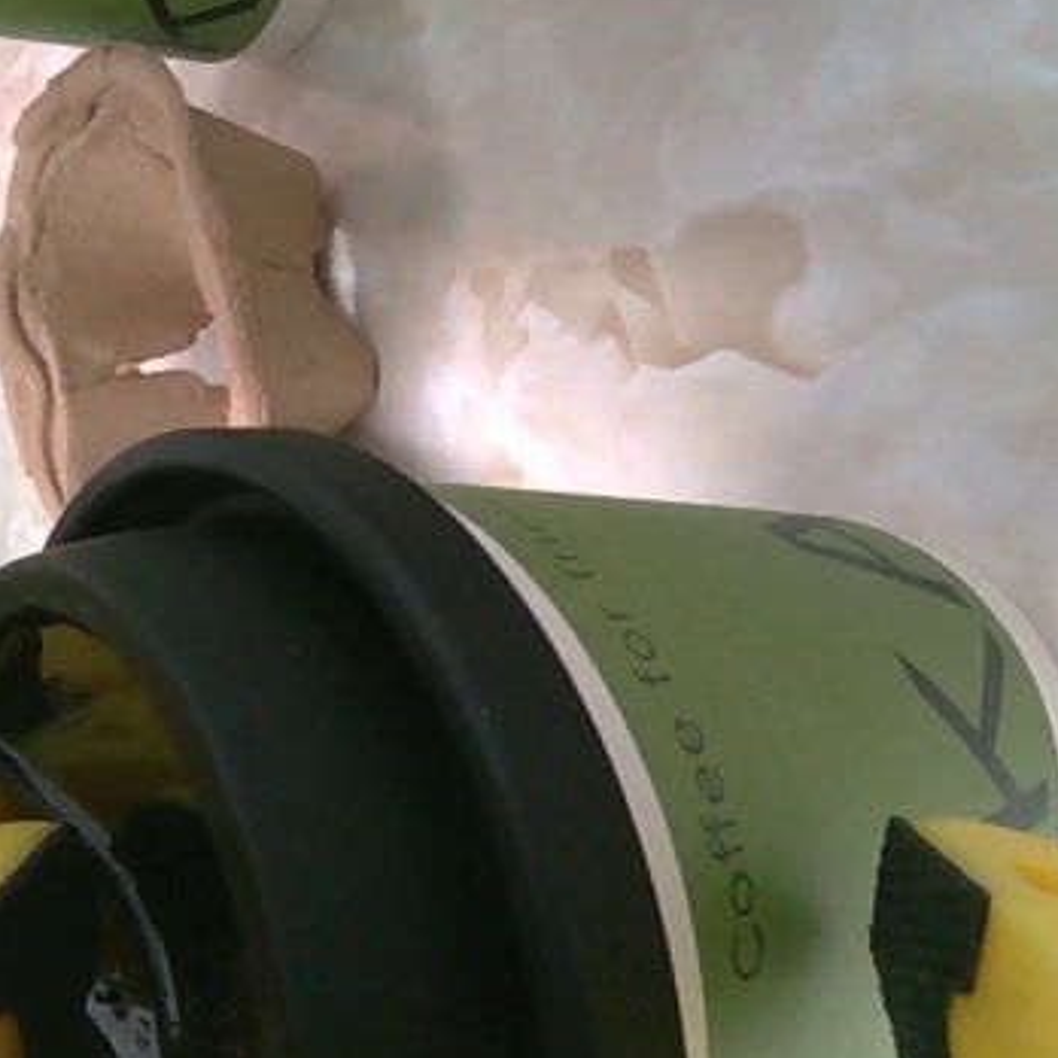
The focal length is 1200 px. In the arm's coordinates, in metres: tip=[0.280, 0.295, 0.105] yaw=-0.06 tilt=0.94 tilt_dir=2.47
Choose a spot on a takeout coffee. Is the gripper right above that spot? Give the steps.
Takeout coffee: pixel (785, 688)
Spot straight below the gripper: (489, 878)
Error right in the image ≈ 0.006 m
Error up in the image ≈ 0.011 m
Image right, in the arm's axes = (cos(yaw), sin(yaw)) = (cos(-0.06), sin(-0.06)) = (0.998, -0.060)
Image up, in the arm's axes = (-sin(yaw), cos(yaw)) = (0.060, 0.998)
Move = error right × image right + error up × image up = 0.006 × (0.998, -0.060) + 0.011 × (0.060, 0.998) = (0.007, 0.011) m
New position = tip + move = (0.280, 0.295) + (0.007, 0.011) = (0.287, 0.306) m
Distance to move = √(0.007² + 0.011²) = 0.013 m
Lined up (within 0.02 m)? 0.013 < 0.02, so yes
